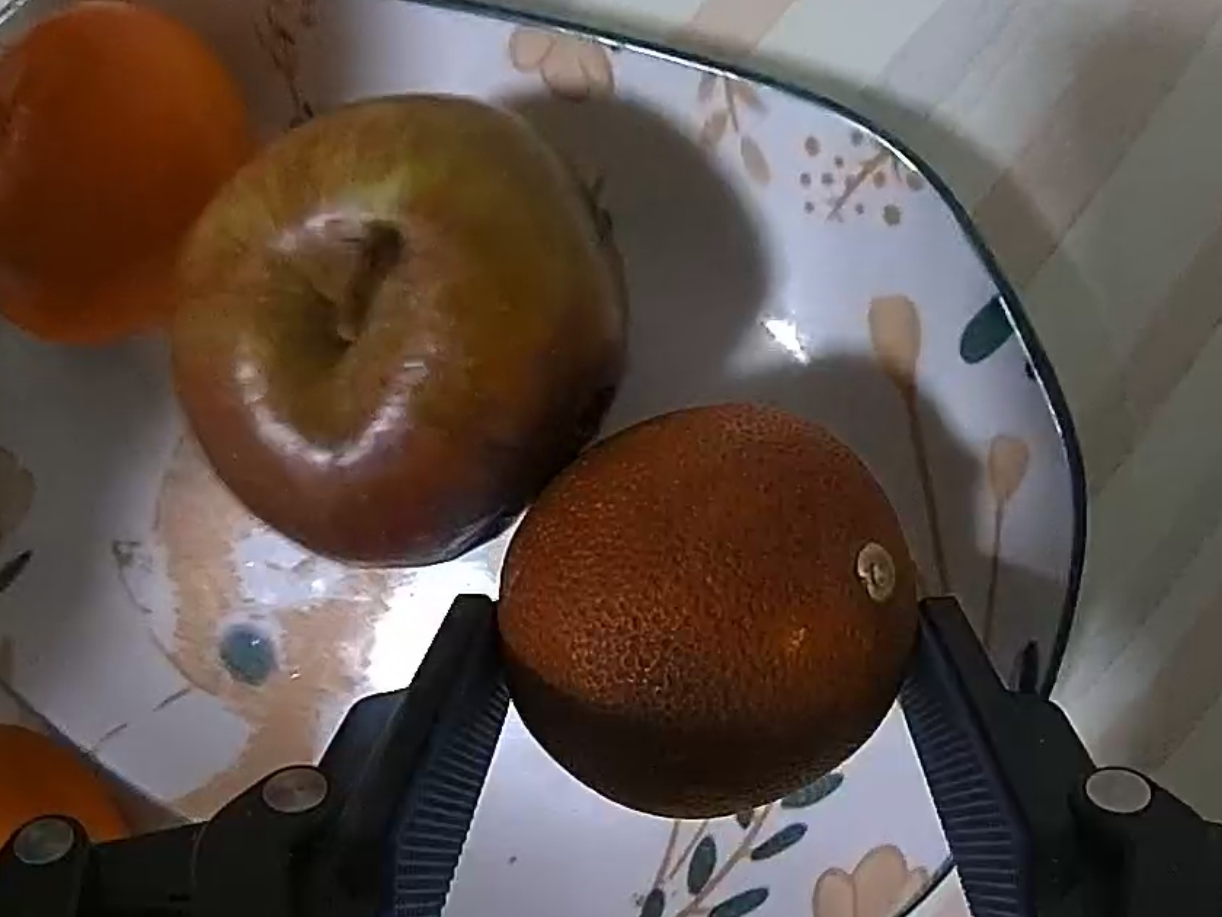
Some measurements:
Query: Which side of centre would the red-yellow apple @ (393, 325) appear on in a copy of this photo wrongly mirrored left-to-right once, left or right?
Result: right
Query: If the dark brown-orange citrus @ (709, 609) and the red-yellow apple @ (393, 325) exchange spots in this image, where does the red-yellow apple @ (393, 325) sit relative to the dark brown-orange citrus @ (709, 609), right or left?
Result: right
